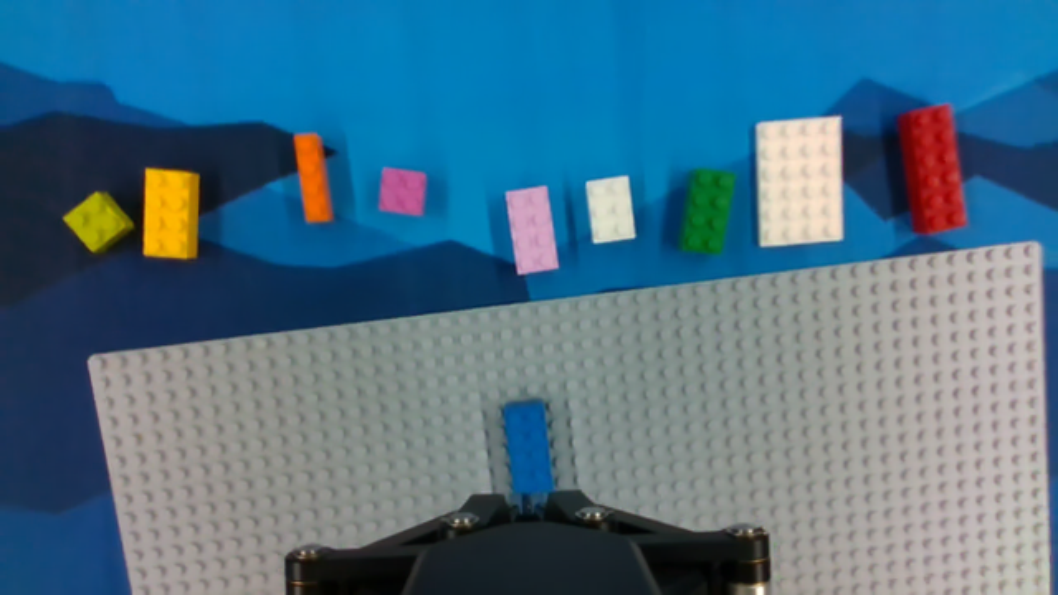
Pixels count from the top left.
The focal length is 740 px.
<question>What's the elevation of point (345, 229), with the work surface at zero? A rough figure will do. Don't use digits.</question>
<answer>zero centimetres</answer>
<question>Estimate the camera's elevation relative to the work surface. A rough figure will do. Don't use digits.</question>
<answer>thirty centimetres</answer>
